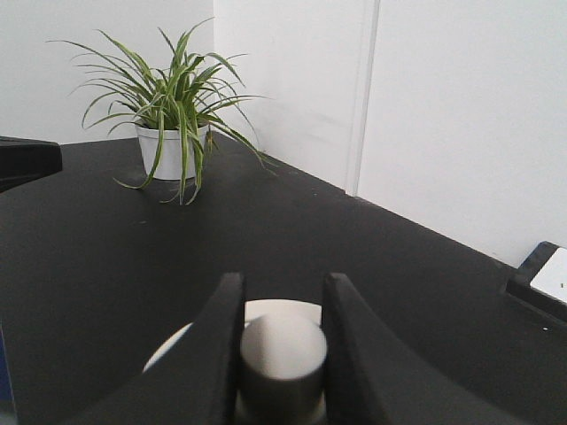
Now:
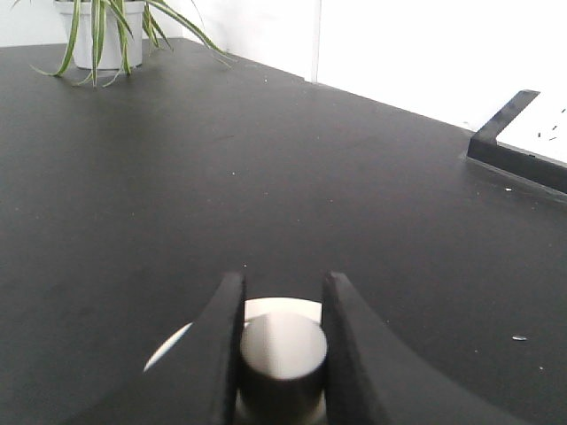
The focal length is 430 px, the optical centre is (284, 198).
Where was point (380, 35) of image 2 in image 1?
[420, 175]
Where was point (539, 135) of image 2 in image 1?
[562, 285]
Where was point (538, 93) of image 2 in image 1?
[557, 247]
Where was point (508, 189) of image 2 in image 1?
[545, 329]
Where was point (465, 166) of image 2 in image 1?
[509, 303]
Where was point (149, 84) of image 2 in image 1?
[222, 200]
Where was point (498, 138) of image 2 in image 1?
[532, 284]
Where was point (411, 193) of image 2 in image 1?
[482, 334]
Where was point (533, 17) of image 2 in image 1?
[550, 192]
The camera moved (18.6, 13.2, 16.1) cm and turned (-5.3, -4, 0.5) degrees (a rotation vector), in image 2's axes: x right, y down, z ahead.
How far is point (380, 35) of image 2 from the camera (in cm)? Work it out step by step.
Same point in image 1: (420, 175)
Lens distortion: small
With the camera's turn undone = (420, 175) rotated by (5.3, 4, -0.5) degrees = (455, 132)
Shift in y = 132 − 35 = 97 px
Pixels from centre = 132 − 198 = -66 px
Depth = (focal length × move down − pixels from centre × move ahead) / shift = (430 × 13.2 − (-66) × 16.1) / 97 = (5676 − (-1062.6)) / 97 = 6738.6 / 97 = 69.5 cm
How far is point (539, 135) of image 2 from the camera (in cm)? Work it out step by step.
Same point in image 1: (562, 285)
Lens distortion: small
With the camera's turn undone = (562, 285) rotated by (5.3, 4, -0.5) degrees = (603, 245)
Shift in y = 245 − 135 = 110 px
Pixels from centre = 245 − 198 = 47 px
Depth = (focal length × move down − pixels from centre × move ahead) / shift = (430 × 13.2 − 47 × 16.1) / 110 = (5676 − 756.7) / 110 = 4919.3 / 110 = 44.7 cm
